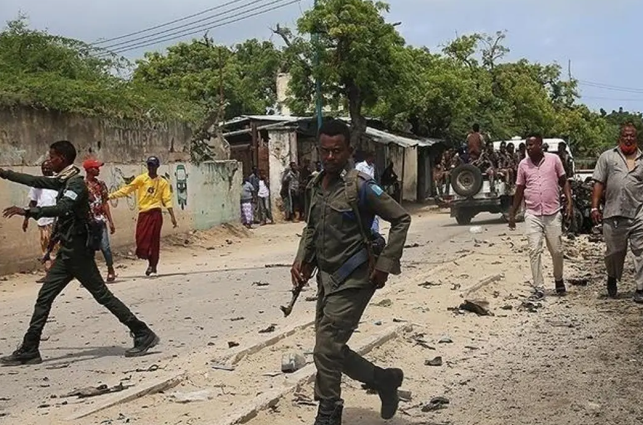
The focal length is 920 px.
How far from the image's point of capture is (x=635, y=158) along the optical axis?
9976mm

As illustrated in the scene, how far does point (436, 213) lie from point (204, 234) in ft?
40.5

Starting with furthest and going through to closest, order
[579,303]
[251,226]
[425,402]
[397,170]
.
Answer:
1. [397,170]
2. [251,226]
3. [579,303]
4. [425,402]

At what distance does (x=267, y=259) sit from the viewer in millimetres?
17121

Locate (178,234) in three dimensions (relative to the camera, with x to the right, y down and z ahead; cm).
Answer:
(-309, 49, 1999)

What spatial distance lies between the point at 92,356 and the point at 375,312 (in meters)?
2.85

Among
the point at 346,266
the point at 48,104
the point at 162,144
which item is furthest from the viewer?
the point at 162,144

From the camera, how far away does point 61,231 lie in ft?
26.4

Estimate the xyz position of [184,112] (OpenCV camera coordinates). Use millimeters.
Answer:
(-3199, -2322, 21505)

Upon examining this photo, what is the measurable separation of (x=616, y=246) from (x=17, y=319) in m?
6.87

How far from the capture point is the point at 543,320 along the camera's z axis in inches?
370

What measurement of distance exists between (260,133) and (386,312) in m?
22.6

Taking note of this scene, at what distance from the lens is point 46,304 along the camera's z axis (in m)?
7.99

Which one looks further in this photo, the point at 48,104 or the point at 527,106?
the point at 527,106

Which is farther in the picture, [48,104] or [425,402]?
[48,104]

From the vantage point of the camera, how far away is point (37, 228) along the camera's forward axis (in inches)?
607

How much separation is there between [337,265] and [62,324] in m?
5.70

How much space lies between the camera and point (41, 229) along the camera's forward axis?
14.2 metres

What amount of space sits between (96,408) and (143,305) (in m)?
5.53

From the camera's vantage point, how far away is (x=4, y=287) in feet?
45.5

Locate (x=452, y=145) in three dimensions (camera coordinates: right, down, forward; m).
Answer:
(5.65, -2.87, 39.51)

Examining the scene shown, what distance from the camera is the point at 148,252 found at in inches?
559

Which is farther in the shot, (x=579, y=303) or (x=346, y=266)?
(x=579, y=303)
